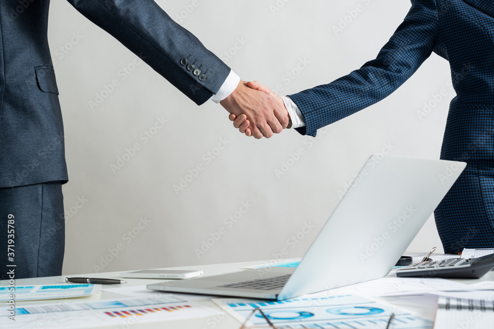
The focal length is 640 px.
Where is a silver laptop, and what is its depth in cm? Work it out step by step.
Position in the image: (347, 235)
Opposite edges: (152, 289), (463, 168)
Size in pixels = sqrt((463 - 152)^2 + (289 - 168)^2) = 334 px
Real size: about 47.3 cm
Depth = focal length * real size / size in pixels = 640 * 47.3 / 334 = 90.6 cm
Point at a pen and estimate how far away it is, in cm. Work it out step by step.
Position in the image: (94, 280)
Opposite edges: (65, 279), (126, 281)
Size in pixels = sqrt((126 - 65)^2 + (281 - 279)^2) = 61 px
Real size: about 9.8 cm
Depth = focal length * real size / size in pixels = 640 * 9.8 / 61 = 102.8 cm
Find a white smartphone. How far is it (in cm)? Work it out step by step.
Position in the image: (162, 274)
Opposite edges: (120, 274), (202, 274)
Size in pixels = 202 - 120 = 82 px
Real size: about 14.4 cm
Depth = focal length * real size / size in pixels = 640 * 14.4 / 82 = 112.4 cm
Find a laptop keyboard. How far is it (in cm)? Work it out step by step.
Position in the image: (261, 283)
Opposite edges: (218, 286), (287, 280)
Size in pixels = sqrt((287 - 218)^2 + (286 - 280)^2) = 69 px
Real size: about 10.2 cm
Depth = focal length * real size / size in pixels = 640 * 10.2 / 69 = 94.6 cm
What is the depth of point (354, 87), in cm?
156.3
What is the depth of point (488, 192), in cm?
141.8
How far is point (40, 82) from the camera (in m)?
1.42
